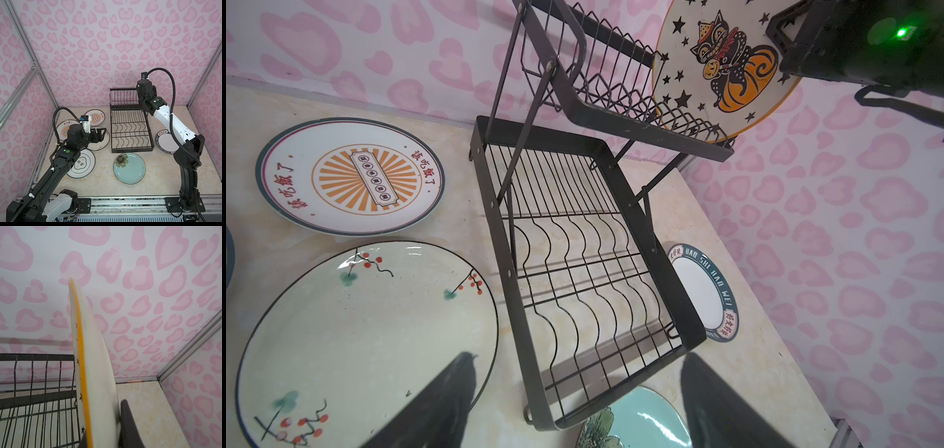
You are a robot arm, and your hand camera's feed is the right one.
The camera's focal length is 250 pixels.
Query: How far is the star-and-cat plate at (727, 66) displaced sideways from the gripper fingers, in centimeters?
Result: right: 18.4cm
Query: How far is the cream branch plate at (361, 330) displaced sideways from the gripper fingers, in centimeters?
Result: left: 21.0cm
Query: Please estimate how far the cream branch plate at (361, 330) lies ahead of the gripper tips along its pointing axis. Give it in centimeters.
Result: around 12.0cm
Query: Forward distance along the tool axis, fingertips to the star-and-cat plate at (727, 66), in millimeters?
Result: around 278mm
